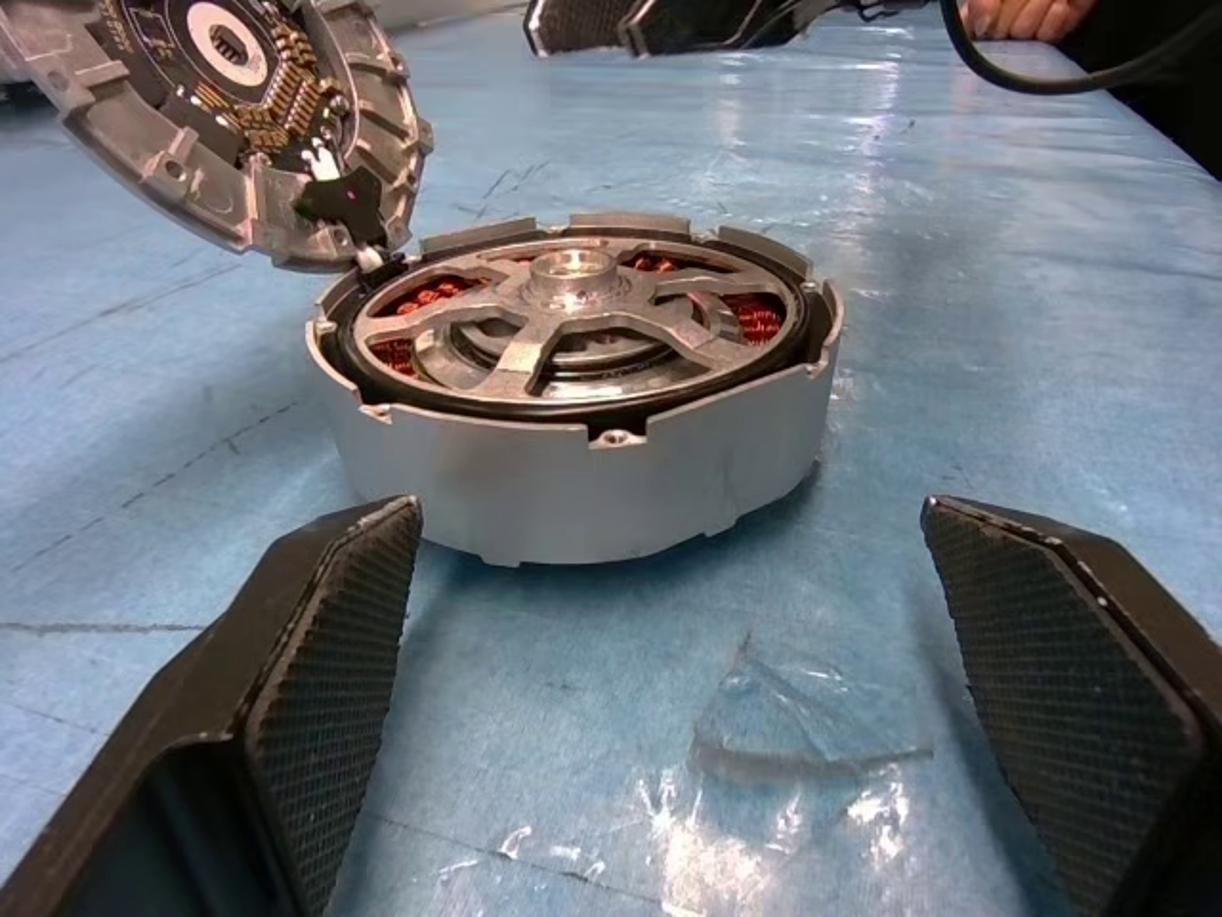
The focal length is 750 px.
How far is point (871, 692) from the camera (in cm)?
10.5
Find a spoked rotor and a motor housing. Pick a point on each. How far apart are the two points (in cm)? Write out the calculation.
Spoked rotor: pixel (573, 333), depth: about 12.6 cm
Motor housing: pixel (573, 476), depth: about 10.3 cm
Offset in the image plane: about 2.4 cm
Depth offset = 12.6 - 10.3 = 2.3 cm
Total distance = sqrt(offset in the image plane^2 + depth offset^2) = sqrt(2.4^2 + 2.3^2) = 3.3 cm
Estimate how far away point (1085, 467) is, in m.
0.146
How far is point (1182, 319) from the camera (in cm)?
19.9
